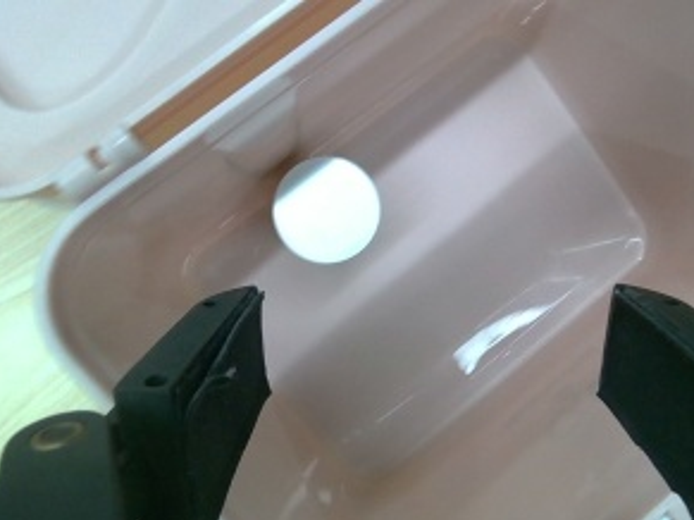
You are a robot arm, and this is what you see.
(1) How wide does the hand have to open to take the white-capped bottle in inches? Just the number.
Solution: 1.6
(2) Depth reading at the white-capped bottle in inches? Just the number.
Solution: 7.7
